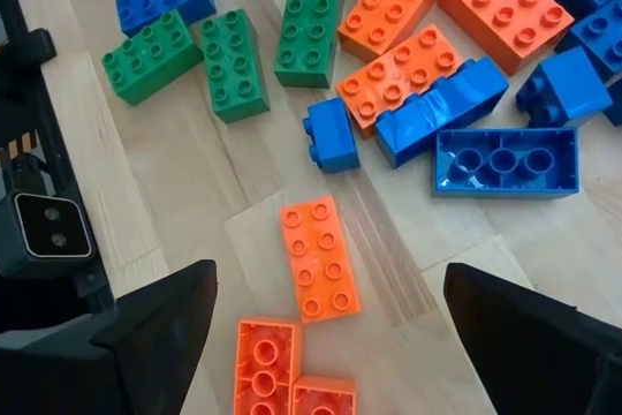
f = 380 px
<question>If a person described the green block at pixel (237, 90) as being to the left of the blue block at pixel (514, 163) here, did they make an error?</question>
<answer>No</answer>
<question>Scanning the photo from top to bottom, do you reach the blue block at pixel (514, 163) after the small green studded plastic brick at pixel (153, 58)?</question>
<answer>Yes</answer>
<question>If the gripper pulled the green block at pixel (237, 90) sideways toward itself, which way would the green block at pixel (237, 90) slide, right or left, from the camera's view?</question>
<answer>Right</answer>
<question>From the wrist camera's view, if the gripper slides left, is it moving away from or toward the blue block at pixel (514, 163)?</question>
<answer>Away from</answer>
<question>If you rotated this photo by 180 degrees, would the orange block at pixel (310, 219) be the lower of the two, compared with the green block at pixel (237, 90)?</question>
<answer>No</answer>
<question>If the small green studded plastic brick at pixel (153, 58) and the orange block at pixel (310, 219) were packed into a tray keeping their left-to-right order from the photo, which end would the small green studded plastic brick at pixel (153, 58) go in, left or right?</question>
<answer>Left</answer>
